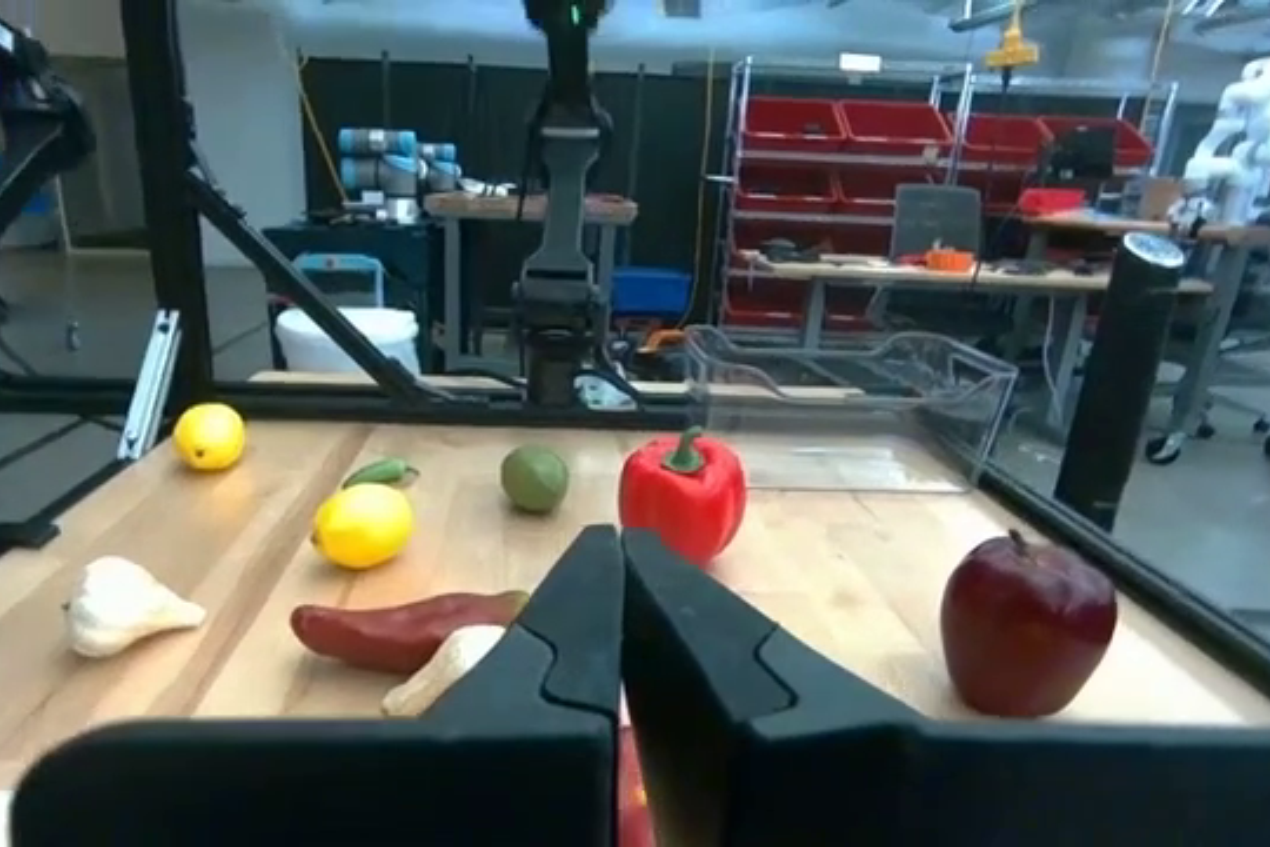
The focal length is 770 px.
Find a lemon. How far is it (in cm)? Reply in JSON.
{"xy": [363, 521], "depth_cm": 46.8}
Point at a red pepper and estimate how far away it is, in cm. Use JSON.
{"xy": [680, 474], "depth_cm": 47.9}
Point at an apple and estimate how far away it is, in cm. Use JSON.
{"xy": [1031, 601], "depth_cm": 34.4}
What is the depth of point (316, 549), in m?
0.473
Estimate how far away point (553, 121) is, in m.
0.792
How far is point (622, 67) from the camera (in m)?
4.155
